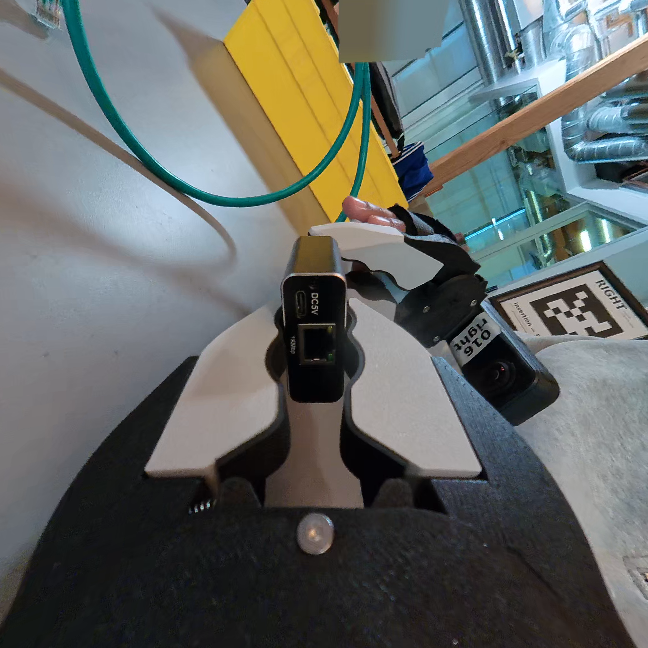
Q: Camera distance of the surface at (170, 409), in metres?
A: 0.076 m
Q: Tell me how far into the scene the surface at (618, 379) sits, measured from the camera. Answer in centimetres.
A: 27.7 cm
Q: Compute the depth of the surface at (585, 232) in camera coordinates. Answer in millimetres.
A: 3680 mm
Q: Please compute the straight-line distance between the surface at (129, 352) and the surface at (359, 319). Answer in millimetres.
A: 87 mm
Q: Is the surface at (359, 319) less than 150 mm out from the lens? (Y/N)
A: Y
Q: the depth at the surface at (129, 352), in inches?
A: 4.5 in
